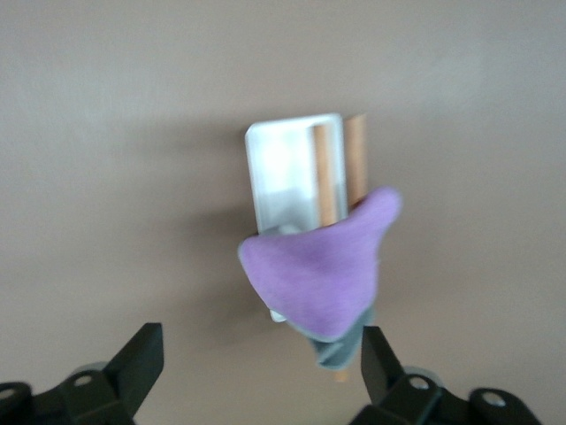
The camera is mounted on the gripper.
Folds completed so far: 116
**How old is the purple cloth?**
The photo can't show how old the cloth is.

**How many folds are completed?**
116 folds

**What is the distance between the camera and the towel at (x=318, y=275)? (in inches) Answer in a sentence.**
I'd say 11.5 in.

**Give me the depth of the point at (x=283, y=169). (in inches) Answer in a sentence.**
The depth is 15.0 in.

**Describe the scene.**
A purple cloth with a grey-blue underside is draped over a pale, shiny rectangular object and some wooden pieces. They sit on a plain beige-grey surface, casting soft shadows to the left. Two black gripper fingers reach in from the bottom of the view.

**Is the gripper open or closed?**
It's open.

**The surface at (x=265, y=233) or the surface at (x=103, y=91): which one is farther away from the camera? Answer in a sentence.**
I think the surface at (x=265, y=233).

